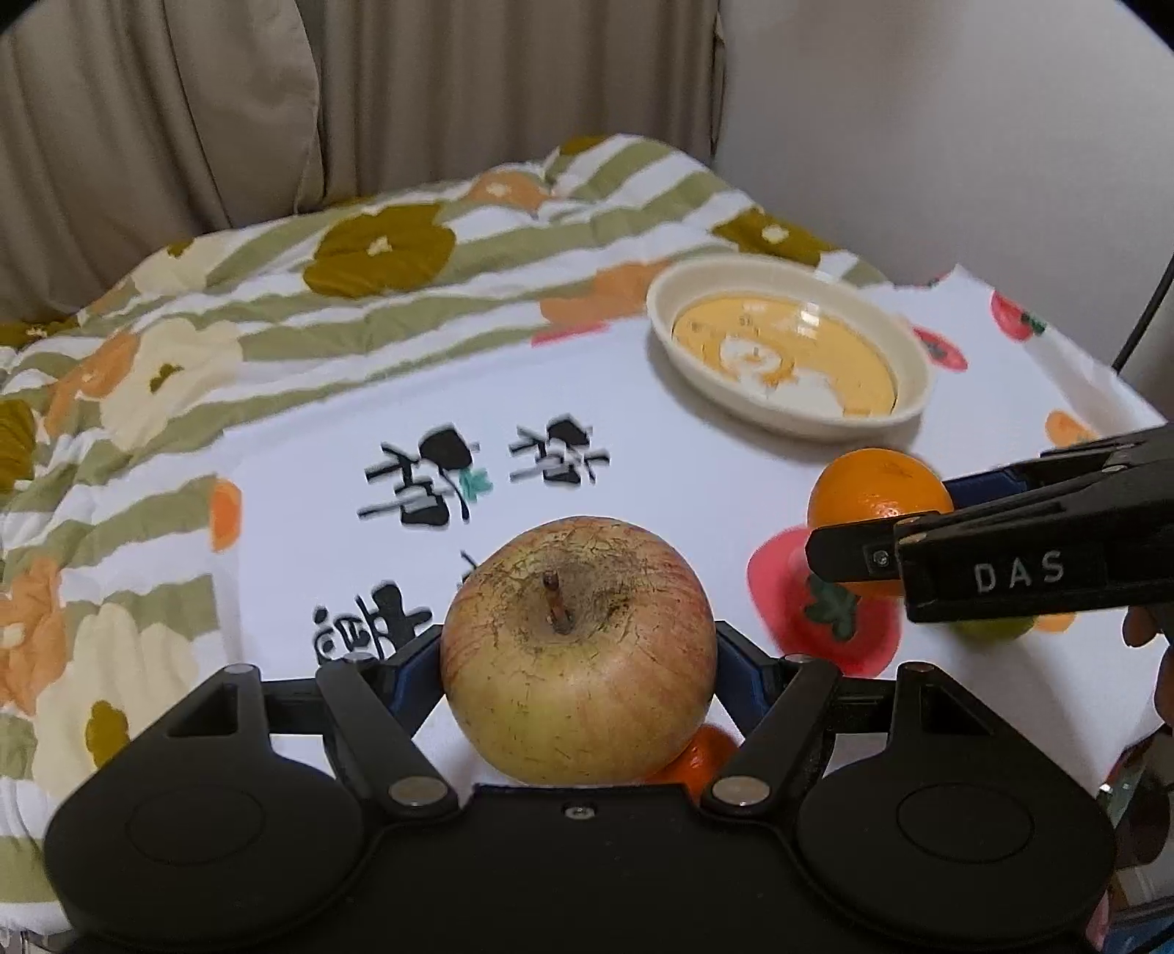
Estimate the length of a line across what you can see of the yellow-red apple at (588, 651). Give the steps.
Actual size ≈ 6.3 cm
Endpoints: (439, 651), (716, 651)
Apparent size = 716 - 439 = 277 px
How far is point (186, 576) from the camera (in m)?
0.45
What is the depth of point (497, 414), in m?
0.31
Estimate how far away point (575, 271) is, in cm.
75.6
